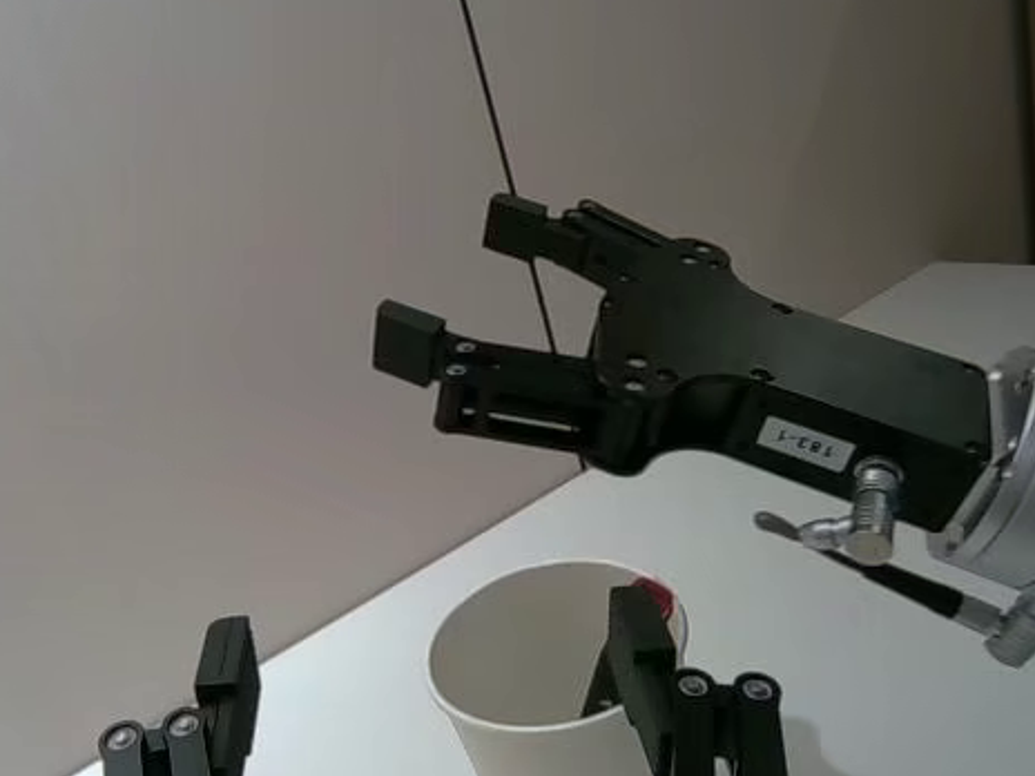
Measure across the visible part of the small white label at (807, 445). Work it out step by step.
Actual size ~ 2.1 cm
Opposite edges: (762, 430), (848, 459)
Size in the image = sqrt((848 - 762)**2 + (459 - 430)**2) = 91 px
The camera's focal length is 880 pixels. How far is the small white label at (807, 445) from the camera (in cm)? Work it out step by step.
Distance = focal length * actual size / size in the image = 880 * 2.1 / 91 = 20.3 cm
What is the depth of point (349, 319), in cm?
50.6
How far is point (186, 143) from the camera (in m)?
0.45
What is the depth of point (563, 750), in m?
0.25
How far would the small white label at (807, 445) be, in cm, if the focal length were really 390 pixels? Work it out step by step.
Distance = focal length * actual size / size in the image = 390 * 2.1 / 91 = 9.0 cm
